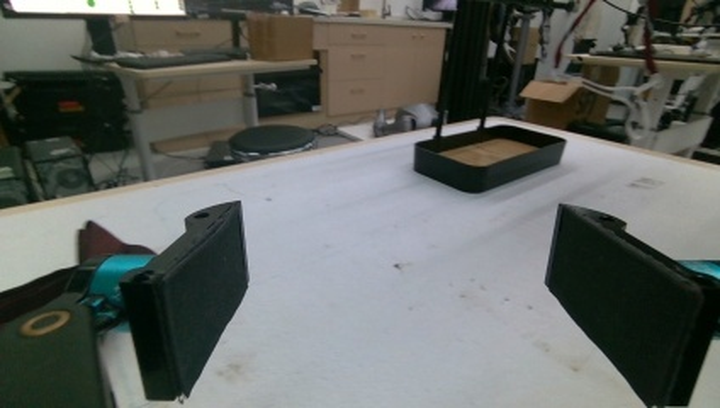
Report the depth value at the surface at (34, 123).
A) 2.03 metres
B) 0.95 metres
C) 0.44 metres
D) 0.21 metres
A
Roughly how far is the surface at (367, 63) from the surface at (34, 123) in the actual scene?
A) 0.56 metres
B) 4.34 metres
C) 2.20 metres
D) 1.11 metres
C
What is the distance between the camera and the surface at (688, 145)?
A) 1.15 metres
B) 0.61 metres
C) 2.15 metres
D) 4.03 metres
C
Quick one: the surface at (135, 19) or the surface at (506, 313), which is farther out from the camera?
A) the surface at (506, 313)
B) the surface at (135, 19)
B
